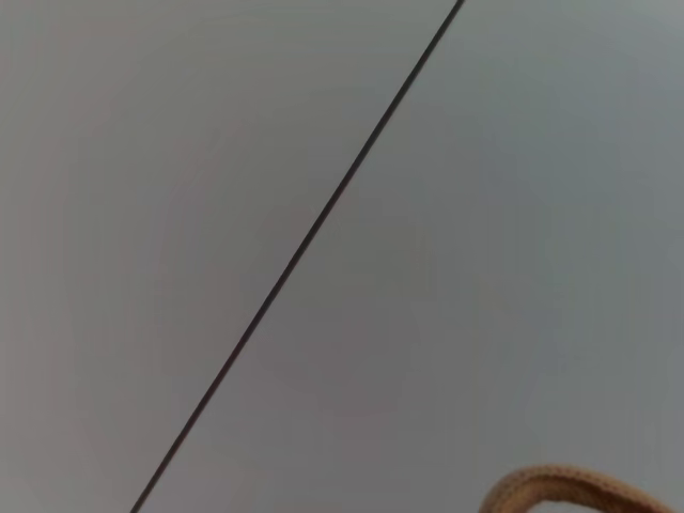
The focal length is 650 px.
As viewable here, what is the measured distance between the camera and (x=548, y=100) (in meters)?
0.33

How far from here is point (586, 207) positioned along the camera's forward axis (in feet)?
1.09

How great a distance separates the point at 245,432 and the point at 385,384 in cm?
7.2

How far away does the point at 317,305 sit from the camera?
1.034 feet

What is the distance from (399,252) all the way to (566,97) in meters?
0.12

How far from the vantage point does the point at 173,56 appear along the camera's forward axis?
30.2 centimetres

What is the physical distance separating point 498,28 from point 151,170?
0.18 meters

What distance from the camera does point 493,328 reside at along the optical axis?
1.081ft

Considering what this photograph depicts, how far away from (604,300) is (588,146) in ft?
0.26

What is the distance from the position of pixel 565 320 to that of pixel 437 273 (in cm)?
7.3

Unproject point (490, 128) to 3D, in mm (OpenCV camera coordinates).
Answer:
(77, -65, 324)

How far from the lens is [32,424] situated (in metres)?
0.30

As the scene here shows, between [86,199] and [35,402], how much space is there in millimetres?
97

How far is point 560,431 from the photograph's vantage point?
1.113ft

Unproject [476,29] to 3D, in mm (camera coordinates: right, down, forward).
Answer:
(69, -113, 321)

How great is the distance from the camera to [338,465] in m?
0.32

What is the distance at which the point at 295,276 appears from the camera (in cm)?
31.3

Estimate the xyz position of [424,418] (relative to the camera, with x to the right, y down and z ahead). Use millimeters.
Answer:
(45, 79, 326)
